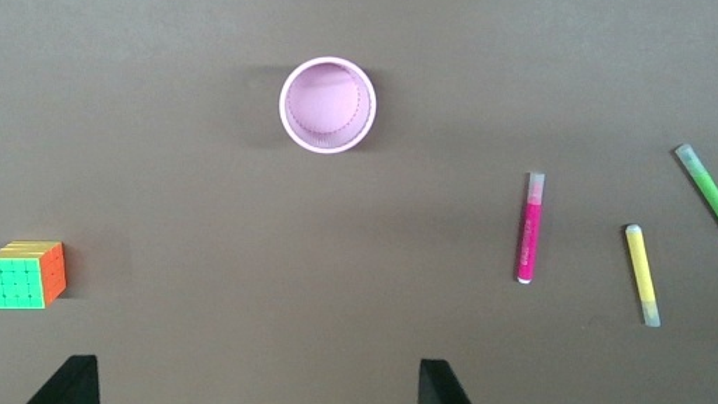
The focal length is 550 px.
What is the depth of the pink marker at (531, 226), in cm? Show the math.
True size ≈ 12.9 cm
Opposite edges: (525, 283), (537, 172)
Apparent size = √((537 − 525)² + (283 − 172)²) = 112 px
Depth = focal length × true size / apparent size = 550 × 12.9 / 112 = 63.3 cm
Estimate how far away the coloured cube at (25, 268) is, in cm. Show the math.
True size ≈ 7.5 cm
Opposite edges: (25, 241), (25, 307)
Apparent size = 307 − 241 = 66 px
Depth = focal length × true size / apparent size = 550 × 7.5 / 66 = 62.5 cm
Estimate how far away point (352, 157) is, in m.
0.613
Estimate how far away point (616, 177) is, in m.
0.613
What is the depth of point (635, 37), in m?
0.578
